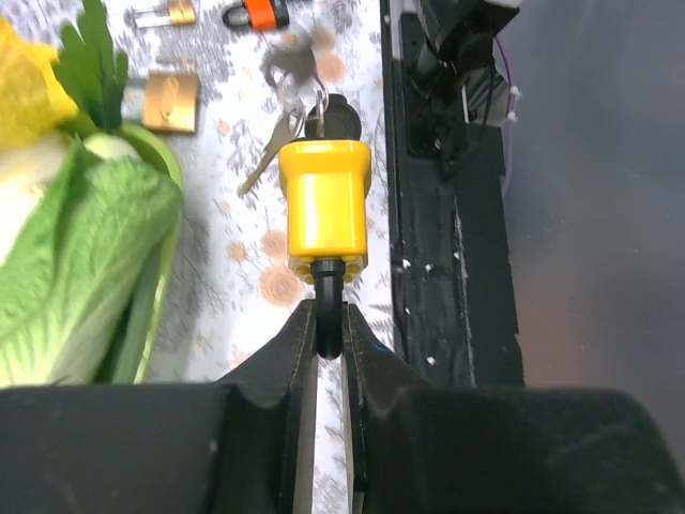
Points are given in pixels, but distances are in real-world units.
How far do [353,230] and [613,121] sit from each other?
560mm

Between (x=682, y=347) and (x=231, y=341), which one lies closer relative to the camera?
(x=231, y=341)

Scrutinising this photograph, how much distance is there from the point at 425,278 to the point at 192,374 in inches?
9.45

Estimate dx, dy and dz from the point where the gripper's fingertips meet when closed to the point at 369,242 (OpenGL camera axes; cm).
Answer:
(3.7, 3.7, -27.7)

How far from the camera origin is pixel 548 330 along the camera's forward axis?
431mm

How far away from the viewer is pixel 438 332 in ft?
1.36

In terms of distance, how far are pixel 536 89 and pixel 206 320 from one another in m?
0.48

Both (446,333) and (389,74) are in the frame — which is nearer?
(446,333)

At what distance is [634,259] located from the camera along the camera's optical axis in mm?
471

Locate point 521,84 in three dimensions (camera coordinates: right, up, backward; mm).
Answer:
(233, 220, -517)

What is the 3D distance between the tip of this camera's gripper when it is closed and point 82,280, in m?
0.18

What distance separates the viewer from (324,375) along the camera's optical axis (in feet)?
1.26

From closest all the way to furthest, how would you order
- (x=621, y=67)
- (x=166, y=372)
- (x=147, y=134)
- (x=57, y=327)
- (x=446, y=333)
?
(x=57, y=327) → (x=147, y=134) → (x=166, y=372) → (x=446, y=333) → (x=621, y=67)

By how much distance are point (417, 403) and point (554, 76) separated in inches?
24.12

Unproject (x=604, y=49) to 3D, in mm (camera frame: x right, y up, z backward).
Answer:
(361, 282, -555)

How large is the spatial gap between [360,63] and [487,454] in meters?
0.52

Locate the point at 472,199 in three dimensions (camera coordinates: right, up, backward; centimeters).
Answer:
(15.1, 6.7, -45.8)

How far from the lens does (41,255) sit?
9.52 inches

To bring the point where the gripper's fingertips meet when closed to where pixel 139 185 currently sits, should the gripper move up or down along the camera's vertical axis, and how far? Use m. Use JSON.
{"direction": "up", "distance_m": 0.066}

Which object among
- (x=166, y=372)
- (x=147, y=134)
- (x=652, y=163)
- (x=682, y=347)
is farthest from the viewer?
(x=652, y=163)

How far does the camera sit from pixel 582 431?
32 millimetres

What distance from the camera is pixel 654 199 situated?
1.638 feet

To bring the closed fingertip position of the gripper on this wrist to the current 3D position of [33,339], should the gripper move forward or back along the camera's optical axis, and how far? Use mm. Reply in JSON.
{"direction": "forward", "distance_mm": 83}

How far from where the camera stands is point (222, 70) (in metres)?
0.46

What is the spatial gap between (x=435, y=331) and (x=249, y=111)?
0.981 ft

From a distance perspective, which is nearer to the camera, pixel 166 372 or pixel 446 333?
pixel 166 372

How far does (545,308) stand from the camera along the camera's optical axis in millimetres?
437
